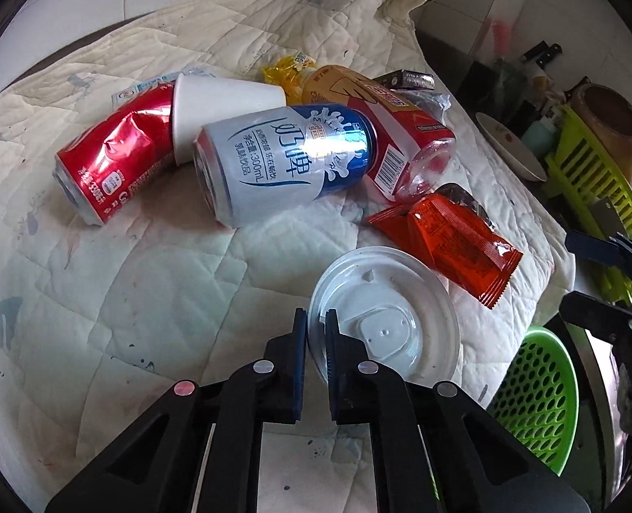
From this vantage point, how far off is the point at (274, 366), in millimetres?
81 millimetres.

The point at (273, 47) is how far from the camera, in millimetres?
259 millimetres.

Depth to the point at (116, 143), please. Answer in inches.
4.3 inches.

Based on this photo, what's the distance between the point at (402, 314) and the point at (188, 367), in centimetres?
12.5 centimetres.

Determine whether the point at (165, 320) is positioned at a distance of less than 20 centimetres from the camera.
Yes.

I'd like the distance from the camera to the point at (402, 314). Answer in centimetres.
14.7 centimetres.

